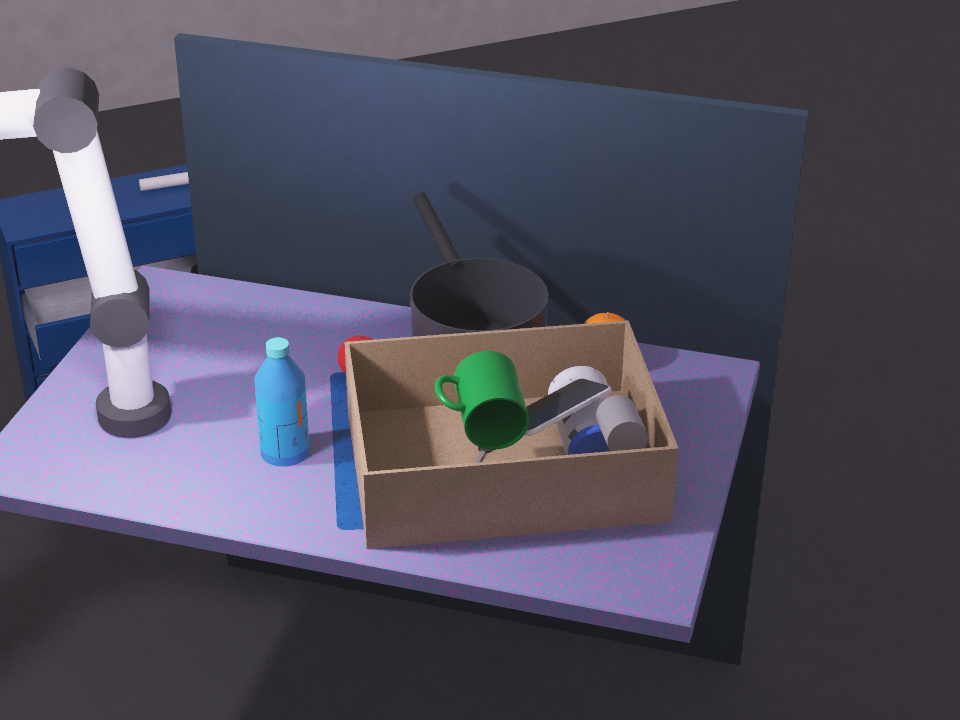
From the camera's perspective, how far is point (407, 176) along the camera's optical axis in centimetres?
283.2

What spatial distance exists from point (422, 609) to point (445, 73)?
1.121 metres

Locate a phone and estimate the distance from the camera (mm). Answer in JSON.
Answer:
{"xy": [563, 403], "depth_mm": 2310}

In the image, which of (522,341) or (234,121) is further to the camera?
(234,121)

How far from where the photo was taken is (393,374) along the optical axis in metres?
2.437

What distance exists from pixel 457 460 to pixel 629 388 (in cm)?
27.1

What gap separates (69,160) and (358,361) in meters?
0.486

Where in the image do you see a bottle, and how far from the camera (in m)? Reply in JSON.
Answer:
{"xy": [281, 407], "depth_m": 2.310}

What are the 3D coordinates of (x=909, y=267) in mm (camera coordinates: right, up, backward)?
(1084, 234, -4392)

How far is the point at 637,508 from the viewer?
2251mm

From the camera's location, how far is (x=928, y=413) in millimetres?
3875

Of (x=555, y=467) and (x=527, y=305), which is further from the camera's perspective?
(x=527, y=305)

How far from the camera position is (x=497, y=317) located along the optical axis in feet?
8.682

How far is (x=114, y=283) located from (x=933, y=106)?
11.315 ft

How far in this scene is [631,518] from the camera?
2.259 meters

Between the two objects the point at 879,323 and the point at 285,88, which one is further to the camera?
the point at 879,323

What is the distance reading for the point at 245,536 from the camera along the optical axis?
224.4 centimetres

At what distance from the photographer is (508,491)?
7.232ft

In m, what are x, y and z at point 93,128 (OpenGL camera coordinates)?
(-0.479, 0.287, -2.156)
